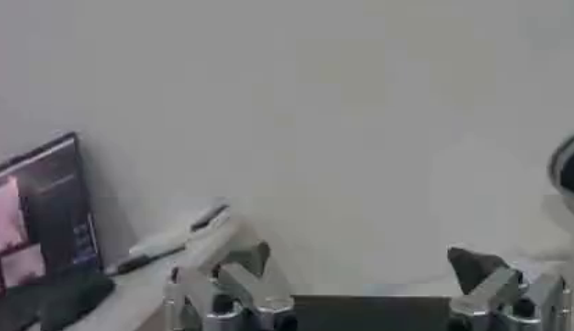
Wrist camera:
> From where this photo was taken, how far away is the point at column 9, row 155?
About 95.7 cm.
> Which one's further back, the point at column 120, row 150 or the point at column 524, row 160?
Looks like the point at column 120, row 150.
> What's the z-distance of the point at column 353, row 256 from the camera?
It's about 75.7 cm away.
> In this picture, how far from the camera is the point at column 142, row 231?
Roughly 88.6 cm.
